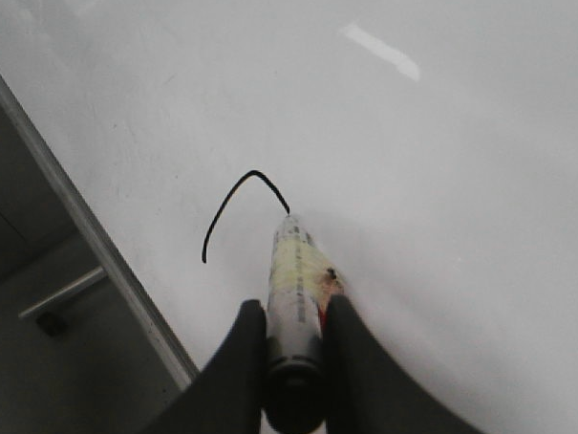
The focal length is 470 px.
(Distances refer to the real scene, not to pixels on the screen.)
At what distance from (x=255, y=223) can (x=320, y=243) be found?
0.138 ft

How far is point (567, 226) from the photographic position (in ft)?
0.50

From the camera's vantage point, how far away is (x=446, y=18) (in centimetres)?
17.2

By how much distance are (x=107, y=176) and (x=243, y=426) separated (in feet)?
0.97

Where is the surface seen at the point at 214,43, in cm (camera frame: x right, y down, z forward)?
(-4.0, -9.3, 25.2)

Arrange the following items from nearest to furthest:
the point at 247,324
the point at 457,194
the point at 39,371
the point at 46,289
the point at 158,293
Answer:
the point at 247,324 → the point at 457,194 → the point at 158,293 → the point at 39,371 → the point at 46,289

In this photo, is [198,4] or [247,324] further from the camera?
[198,4]

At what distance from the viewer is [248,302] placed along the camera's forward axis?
0.371ft

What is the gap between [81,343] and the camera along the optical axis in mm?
1212

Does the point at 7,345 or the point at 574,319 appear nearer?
the point at 574,319

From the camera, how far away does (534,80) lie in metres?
0.15

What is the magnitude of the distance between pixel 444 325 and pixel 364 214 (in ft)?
0.18

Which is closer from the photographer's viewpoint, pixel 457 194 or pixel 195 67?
pixel 457 194

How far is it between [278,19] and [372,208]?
0.336ft

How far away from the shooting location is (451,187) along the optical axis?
0.18m

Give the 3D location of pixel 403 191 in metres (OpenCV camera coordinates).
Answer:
(0.046, -0.010, 0.188)

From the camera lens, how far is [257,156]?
0.782 feet

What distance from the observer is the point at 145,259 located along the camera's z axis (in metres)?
0.31

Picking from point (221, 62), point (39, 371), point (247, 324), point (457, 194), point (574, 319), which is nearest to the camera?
point (247, 324)

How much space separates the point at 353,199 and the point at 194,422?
5.80 inches

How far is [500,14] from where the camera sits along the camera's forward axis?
0.527ft

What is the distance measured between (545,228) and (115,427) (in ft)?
3.86

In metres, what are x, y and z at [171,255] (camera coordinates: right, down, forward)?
(-0.073, 0.024, 0.291)
